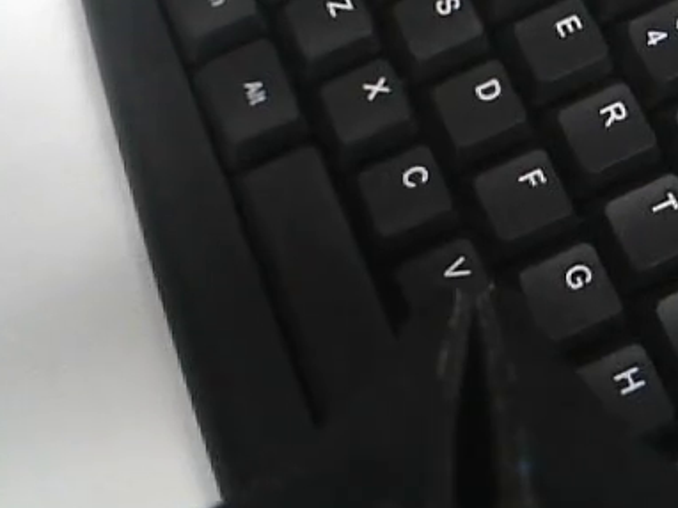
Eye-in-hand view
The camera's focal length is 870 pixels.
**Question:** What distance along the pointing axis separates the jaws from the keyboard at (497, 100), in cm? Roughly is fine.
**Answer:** 5 cm.

